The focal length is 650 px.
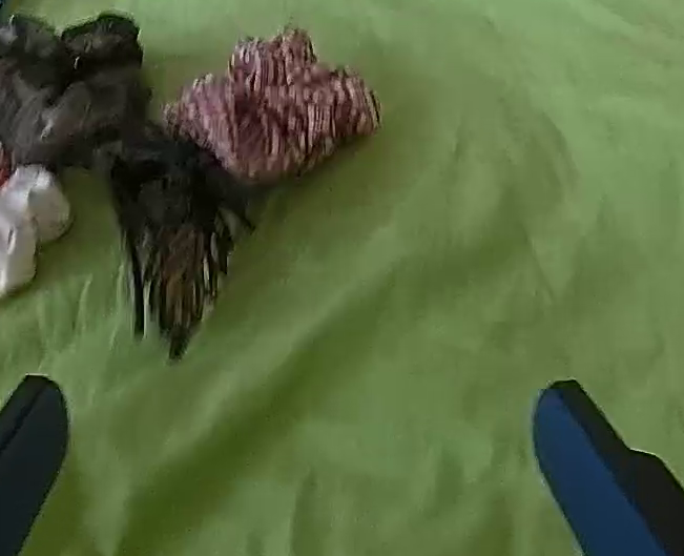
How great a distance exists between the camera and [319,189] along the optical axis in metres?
0.246

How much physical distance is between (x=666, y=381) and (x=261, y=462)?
130mm

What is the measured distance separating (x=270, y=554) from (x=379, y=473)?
0.128 ft

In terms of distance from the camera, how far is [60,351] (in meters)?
0.214

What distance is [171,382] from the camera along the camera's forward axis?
7.98 inches

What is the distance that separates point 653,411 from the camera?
0.604 feet

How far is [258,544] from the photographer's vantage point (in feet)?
0.558

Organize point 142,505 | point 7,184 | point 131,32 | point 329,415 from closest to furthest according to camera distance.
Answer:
1. point 142,505
2. point 329,415
3. point 7,184
4. point 131,32

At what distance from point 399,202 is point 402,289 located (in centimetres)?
3.9

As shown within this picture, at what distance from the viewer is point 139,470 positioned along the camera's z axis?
178 millimetres

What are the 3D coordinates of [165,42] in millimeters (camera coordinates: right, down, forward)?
(-95, -126, 321)

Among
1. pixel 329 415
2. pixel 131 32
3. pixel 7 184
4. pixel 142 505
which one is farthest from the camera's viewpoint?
pixel 131 32

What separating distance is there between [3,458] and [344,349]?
0.132 meters

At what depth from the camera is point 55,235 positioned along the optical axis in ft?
0.779

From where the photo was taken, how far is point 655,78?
26.5 cm

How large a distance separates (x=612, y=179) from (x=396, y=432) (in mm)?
132

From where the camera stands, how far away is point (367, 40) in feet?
1.002

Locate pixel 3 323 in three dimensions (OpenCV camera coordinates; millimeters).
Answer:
(-127, 20, 220)

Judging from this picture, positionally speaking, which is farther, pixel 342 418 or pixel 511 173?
pixel 511 173

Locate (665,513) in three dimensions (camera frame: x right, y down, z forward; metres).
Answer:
(0.044, 0.033, 0.076)

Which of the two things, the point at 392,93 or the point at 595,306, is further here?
the point at 392,93

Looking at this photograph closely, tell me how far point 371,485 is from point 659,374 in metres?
0.098

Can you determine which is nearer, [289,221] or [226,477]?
[226,477]
